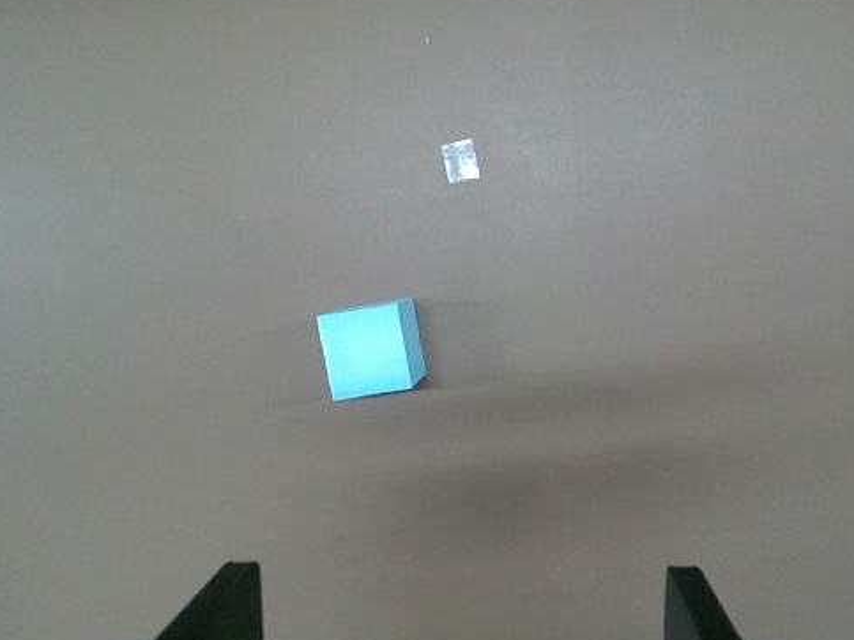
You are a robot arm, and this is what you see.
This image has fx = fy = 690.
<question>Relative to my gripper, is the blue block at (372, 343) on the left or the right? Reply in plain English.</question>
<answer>To center on the blue block at (372, 343), the arm must translate left.</answer>
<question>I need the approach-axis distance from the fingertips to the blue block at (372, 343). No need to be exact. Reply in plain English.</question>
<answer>Looking down the gripper's axis, the fingertips are behind the blue block at (372, 343) by 12 inches.</answer>
